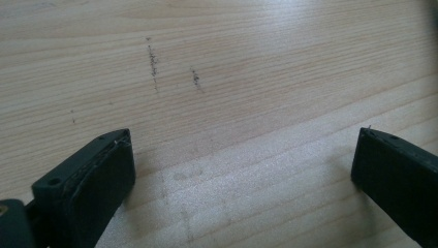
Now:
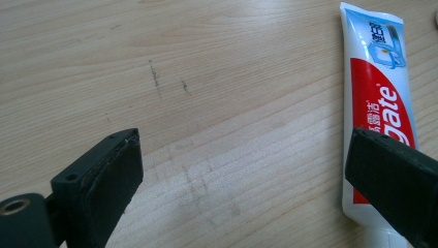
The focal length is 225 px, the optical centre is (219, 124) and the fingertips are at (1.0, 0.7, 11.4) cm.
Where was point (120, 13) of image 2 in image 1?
out of view
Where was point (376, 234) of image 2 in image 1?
out of view
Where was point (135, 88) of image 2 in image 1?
[122, 76]
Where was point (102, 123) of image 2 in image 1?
[65, 126]
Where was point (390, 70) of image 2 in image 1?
out of view
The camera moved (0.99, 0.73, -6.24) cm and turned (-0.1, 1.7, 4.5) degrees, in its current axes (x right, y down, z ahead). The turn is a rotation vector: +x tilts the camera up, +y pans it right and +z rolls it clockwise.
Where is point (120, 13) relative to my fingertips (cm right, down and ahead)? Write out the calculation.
Match in image 1: out of view, so can't triangulate
Depth ≈ 22.1 cm
Right of the camera = (x - centre x) × depth / focal length = (120 - 219) × 22.1 / 225 = -9.7 cm
Down from the camera = (y - centre y) × depth / focal length = (13 - 124) × 22.1 / 225 = -10.9 cm
Offset = (right, down, depth) - fingertips = (-9.7, -10.9, 22.1) - (1.0, 0.7, 11.4) = (-10.7, -11.6, 10.7) cm
Would the fingertips close on that exact spot? no
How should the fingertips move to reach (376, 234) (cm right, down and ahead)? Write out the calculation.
Match in image 1: out of view, so can't triangulate
Depth ≈ 11.9 cm
Right of the camera = (x - centre x) × depth / focal length = (376 - 219) × 11.9 / 225 = 8.3 cm
Down from the camera = (y - centre y) × depth / focal length = (234 - 124) × 11.9 / 225 = 5.8 cm
Offset = (right, down, depth) - fingertips = (8.3, 5.8, 11.9) - (1.0, 0.7, 11.4) = (7.3, 5.1, 0.5) cm
Would the fingertips close on that exact spot? no
